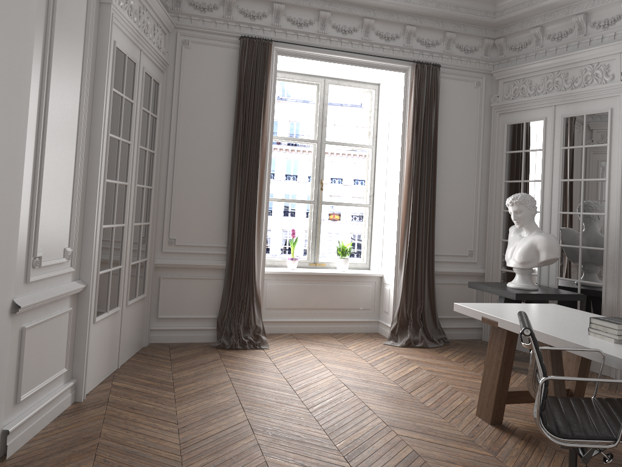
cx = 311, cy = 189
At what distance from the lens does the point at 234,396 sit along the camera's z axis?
3.89 metres

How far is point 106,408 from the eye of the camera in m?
3.60

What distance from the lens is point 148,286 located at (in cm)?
511

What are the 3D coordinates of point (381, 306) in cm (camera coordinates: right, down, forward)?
(82, 137, 630)

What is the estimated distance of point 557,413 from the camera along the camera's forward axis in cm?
244

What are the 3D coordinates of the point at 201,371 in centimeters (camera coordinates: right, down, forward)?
(-90, 150, 442)

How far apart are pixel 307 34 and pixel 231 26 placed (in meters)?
0.82

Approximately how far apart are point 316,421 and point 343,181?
626 cm

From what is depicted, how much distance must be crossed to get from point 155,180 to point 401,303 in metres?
2.88

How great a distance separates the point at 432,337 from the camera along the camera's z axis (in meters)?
5.87

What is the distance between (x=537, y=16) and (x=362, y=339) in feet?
13.2

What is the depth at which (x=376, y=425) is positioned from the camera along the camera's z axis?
3503 mm

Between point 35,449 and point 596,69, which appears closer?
point 35,449

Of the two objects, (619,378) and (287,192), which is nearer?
(619,378)

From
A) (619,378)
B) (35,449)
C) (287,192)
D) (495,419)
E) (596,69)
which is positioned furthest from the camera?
(287,192)

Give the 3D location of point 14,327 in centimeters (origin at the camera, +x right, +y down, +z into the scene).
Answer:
(-157, 73, 285)

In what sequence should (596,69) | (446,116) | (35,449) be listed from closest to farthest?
(35,449) → (596,69) → (446,116)

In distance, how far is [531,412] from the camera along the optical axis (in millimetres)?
3910

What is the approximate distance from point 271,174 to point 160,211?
407 centimetres

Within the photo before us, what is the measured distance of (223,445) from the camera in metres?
3.08

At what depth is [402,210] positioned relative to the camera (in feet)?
19.5

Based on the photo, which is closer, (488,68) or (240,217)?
(240,217)

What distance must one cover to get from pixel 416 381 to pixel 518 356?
1664 millimetres
